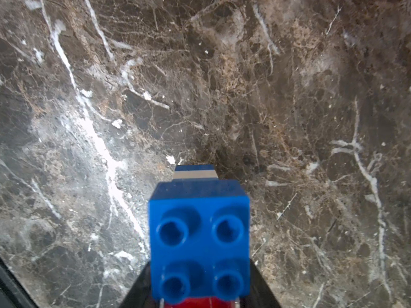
Query: Are my fingertips within 0.02 metres of the blue block at pixel <198, 244>?
Result: no
